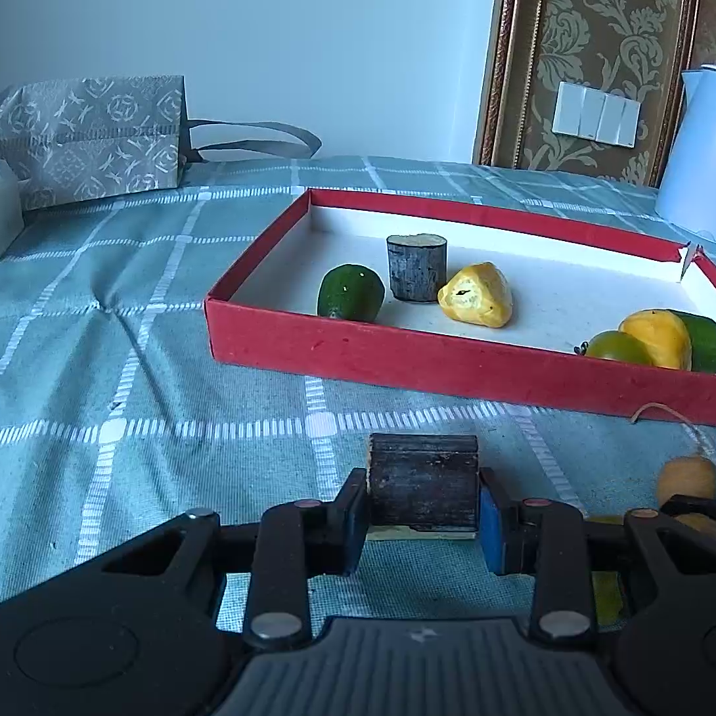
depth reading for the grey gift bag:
36 centimetres.
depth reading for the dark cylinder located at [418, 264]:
27 centimetres.
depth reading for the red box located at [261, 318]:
20 centimetres.
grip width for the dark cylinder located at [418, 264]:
3 centimetres.
